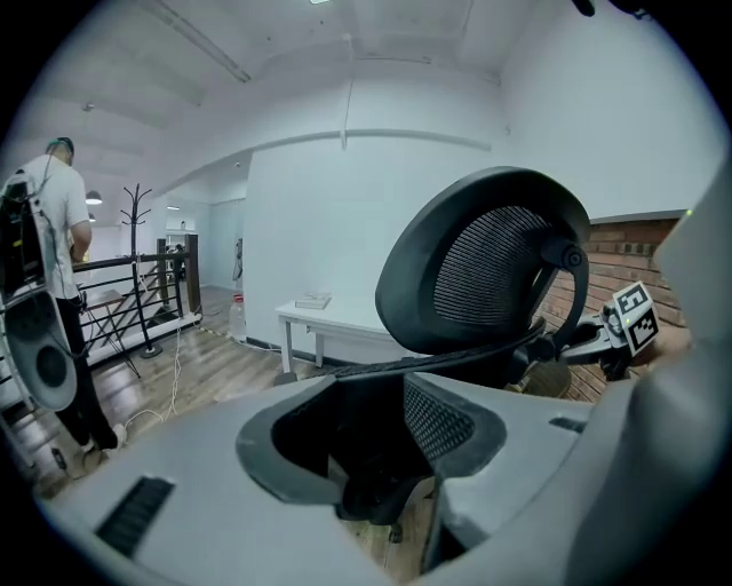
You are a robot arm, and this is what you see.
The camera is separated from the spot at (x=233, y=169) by 125.2 in.
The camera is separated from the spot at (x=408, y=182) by 48.0 in.
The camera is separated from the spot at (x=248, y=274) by 62.8 in.
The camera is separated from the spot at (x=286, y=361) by 39.8 in.
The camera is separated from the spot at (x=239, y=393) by 43.0 in.
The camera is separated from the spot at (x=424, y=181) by 47.2 in.
